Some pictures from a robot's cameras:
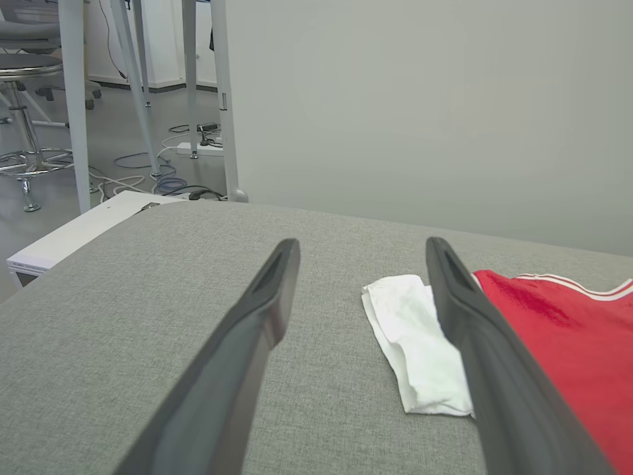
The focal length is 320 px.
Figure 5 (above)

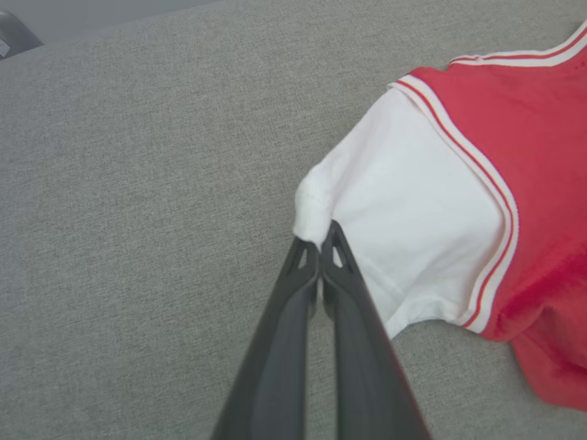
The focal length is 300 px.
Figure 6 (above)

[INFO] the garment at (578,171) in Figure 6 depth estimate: 18.5 cm
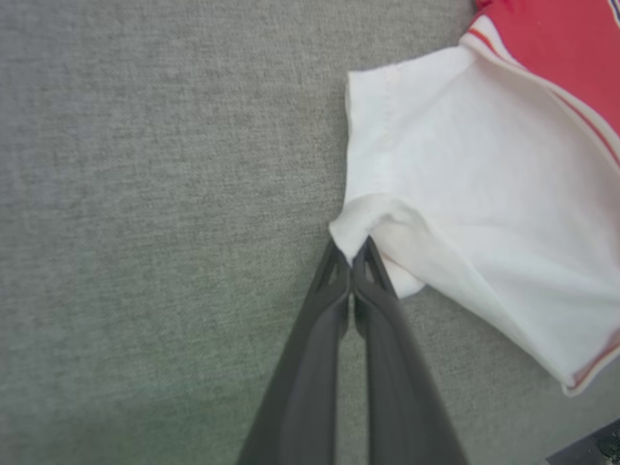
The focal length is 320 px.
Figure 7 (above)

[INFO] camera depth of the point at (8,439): 9.1 cm
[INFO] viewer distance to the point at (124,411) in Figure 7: 9.7 cm
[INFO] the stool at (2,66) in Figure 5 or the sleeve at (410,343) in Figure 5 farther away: the stool
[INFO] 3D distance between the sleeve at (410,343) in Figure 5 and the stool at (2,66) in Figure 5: 134.7 cm
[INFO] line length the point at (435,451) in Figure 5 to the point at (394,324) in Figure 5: 9.8 cm
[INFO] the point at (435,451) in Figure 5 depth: 19.6 cm
